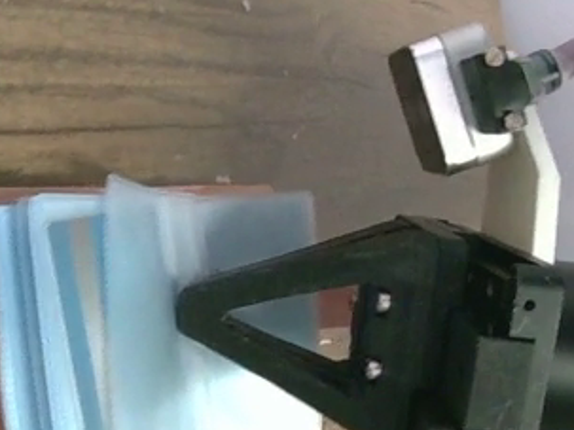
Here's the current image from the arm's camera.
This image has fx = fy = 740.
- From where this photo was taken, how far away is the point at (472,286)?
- 8 in
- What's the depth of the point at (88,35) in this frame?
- 9 in
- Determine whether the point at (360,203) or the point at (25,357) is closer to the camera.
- the point at (25,357)
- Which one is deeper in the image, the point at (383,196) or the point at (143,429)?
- the point at (383,196)
